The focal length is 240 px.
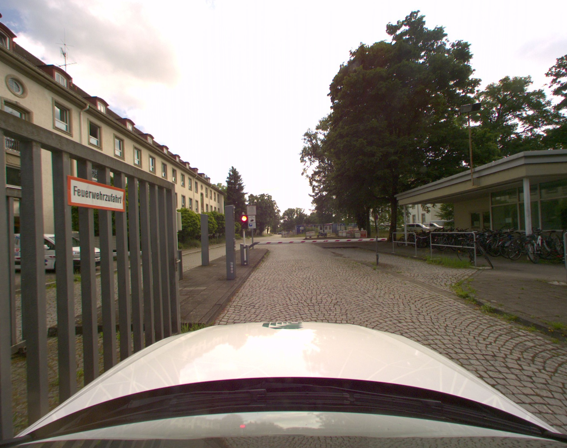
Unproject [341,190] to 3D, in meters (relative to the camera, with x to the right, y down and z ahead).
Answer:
(5.36, -2.98, 22.53)

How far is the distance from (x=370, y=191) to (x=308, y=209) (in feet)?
95.3

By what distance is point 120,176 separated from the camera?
2287mm

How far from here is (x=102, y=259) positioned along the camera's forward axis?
200 cm

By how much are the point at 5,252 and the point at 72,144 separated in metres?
0.83

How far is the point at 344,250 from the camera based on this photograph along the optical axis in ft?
61.9

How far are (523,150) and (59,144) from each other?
40.0ft

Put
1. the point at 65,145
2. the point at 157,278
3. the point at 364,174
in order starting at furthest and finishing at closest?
the point at 364,174 > the point at 157,278 > the point at 65,145

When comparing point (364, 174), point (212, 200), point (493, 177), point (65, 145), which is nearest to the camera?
point (65, 145)

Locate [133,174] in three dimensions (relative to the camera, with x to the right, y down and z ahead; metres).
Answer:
(-1.54, -0.49, 2.47)

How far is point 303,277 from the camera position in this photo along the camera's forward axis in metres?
7.69

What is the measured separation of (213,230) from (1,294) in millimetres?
33621

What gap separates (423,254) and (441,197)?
15.7 feet

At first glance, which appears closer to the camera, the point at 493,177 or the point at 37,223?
the point at 37,223

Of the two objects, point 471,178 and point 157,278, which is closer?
point 157,278

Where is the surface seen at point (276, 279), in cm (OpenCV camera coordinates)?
(-22, 171, 749)

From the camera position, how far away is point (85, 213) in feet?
6.19

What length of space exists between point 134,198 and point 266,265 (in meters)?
8.59

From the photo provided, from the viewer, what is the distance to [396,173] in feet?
68.5

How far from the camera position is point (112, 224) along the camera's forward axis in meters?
2.14

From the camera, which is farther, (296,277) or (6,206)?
(296,277)

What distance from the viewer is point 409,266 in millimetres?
9289

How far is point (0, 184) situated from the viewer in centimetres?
131
